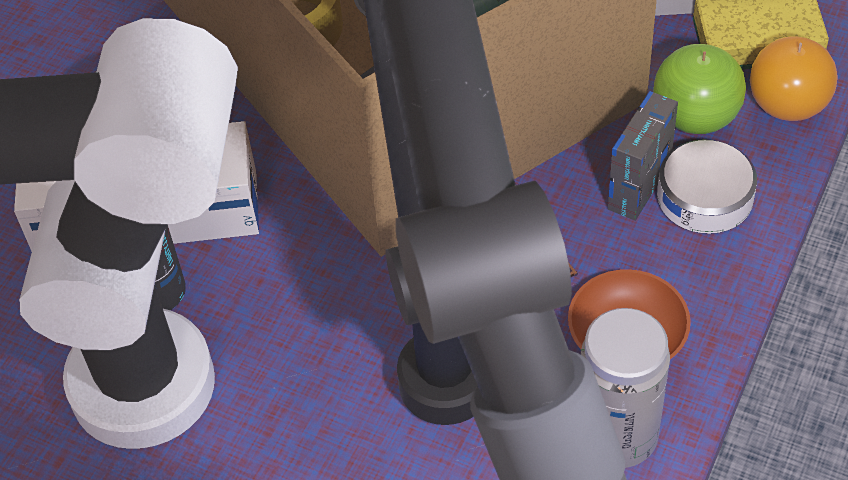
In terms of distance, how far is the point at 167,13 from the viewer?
5.080 feet

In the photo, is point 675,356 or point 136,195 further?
point 675,356

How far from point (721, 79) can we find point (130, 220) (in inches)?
22.81

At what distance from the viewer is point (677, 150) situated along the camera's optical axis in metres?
1.36

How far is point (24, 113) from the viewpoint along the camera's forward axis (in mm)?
986

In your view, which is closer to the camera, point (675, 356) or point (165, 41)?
point (165, 41)

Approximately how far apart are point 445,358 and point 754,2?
517mm

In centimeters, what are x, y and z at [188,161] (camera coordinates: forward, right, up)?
(96.0, -14.7, 4.9)

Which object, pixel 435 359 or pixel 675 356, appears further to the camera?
pixel 675 356

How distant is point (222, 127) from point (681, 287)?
19.34 inches

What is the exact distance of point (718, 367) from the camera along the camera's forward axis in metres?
1.27

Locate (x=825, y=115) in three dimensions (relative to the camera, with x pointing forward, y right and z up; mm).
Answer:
(1426, 372, 115)

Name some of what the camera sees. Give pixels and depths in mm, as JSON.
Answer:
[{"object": "jar", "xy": [630, 376], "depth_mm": 1109}, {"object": "sponge", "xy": [756, 25], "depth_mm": 1454}]

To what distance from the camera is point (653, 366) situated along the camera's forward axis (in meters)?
1.11

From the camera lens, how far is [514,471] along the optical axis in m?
0.72

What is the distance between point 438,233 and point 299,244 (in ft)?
2.32

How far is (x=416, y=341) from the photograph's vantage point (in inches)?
47.19

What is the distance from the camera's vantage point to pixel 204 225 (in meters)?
1.36
